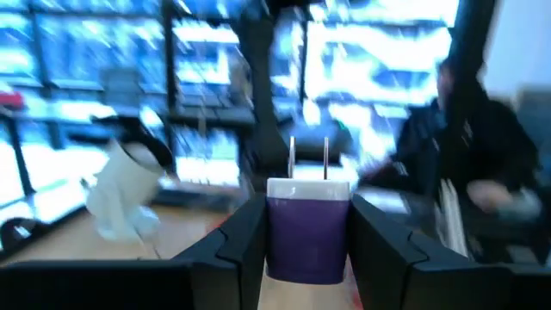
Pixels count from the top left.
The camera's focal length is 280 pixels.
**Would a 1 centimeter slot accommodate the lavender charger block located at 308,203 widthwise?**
No

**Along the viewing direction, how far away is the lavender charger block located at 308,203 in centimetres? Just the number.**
9.1

